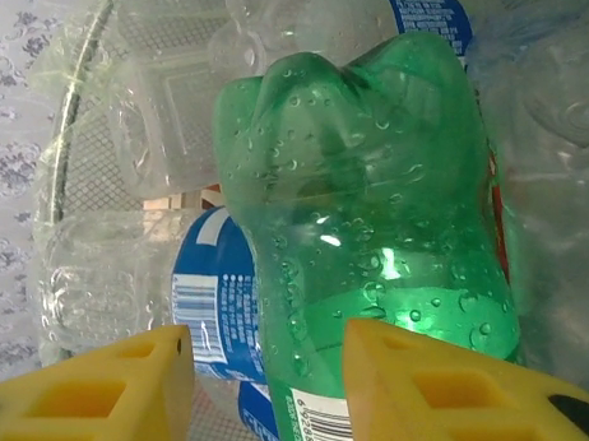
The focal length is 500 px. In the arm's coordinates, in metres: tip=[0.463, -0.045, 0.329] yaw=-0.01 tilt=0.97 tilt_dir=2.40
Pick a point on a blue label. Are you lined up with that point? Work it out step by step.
Blue label: at (213, 277)
Going straight down, the gripper lands at: (355, 325)
Offset right in the picture ≈ -0.063 m
Offset up in the picture ≈ 0.006 m
Picture right, in the arm's axes = (cos(yaw), sin(yaw)) = (cos(-0.01), sin(-0.01)) = (1.000, -0.010)
Picture up, in the arm's axes = (-sin(yaw), cos(yaw)) = (0.010, 1.000)
Move = offset right × picture right + offset up × picture up = -0.063 × (1.000, -0.010) + 0.006 × (0.010, 1.000) = (-0.063, 0.007) m
Goal = tip + move = (0.463, -0.045) + (-0.063, 0.007) = (0.400, -0.038) m
Length of the move = √((-0.063)² + 0.007²) = 0.063 m
Lined up (within 0.02 m)? 0.063 ≥ 0.02, so no
